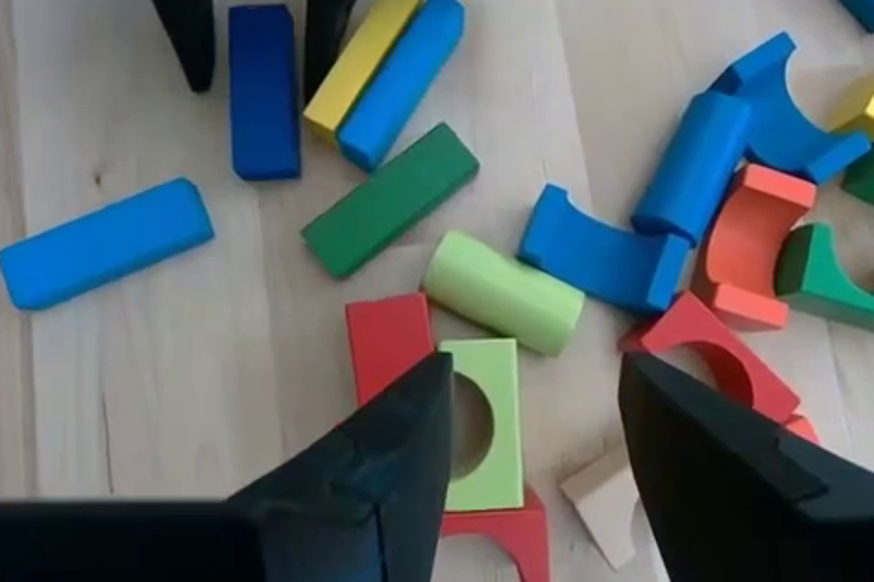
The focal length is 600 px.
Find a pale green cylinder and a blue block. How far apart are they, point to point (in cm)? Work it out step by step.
Pale green cylinder: pixel (499, 292), depth ≈ 22.5 cm
Blue block: pixel (139, 231), depth ≈ 23.1 cm
Difference in the image plane ≈ 14.2 cm
Depth difference = 23.1 − 22.5 = 0.6 cm
Straight-line distance = √(difference in the image plane² + depth difference²) = √(14.2² + 0.6²) = 14.2 cm
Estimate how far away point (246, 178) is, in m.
0.245
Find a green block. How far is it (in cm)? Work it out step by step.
Location: (405, 189)
Opposite edges: (319, 257), (463, 144)
Size in the image = √((463 − 319)² + (257 − 144)²) = 183 px
True size ≈ 7.3 cm
Depth = focal length × true size ÷ size in the image = 600 × 7.3 ÷ 183 = 23.9 cm
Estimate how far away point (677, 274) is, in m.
0.229
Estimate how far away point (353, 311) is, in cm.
21.8
